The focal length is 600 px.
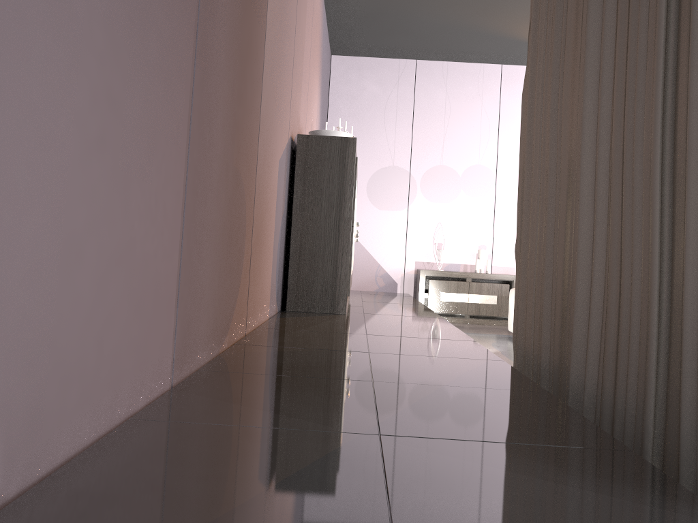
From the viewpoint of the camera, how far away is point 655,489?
38.6 inches

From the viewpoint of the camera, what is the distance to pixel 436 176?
23.0 feet

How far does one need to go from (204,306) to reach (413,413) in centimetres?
73

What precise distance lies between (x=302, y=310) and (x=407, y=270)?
11.4ft

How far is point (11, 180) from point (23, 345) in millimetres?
224

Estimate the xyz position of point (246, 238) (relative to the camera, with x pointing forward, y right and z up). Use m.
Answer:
(2.39, -0.41, -0.03)

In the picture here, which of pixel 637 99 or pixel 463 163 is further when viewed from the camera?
pixel 463 163

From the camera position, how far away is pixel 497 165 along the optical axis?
7.01 meters

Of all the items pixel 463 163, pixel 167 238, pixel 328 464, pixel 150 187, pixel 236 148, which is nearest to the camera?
pixel 328 464

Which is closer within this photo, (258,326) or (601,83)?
(601,83)

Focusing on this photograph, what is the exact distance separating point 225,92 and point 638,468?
1.49 meters

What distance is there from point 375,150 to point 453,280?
1755 millimetres

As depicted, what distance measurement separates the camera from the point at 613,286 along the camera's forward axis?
66.3 inches

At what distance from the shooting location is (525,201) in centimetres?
258

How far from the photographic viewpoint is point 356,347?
2.32m

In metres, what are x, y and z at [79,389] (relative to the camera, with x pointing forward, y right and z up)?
(0.99, -0.44, -0.26)

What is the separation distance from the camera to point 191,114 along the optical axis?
1.54m

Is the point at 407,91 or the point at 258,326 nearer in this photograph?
the point at 258,326

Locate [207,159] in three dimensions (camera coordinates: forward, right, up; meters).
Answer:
(1.72, -0.40, 0.21)

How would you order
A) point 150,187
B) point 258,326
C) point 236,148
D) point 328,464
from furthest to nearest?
1. point 258,326
2. point 236,148
3. point 150,187
4. point 328,464

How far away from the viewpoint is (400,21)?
19.6ft

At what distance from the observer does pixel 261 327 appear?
2.75 meters

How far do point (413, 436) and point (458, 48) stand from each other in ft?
19.8
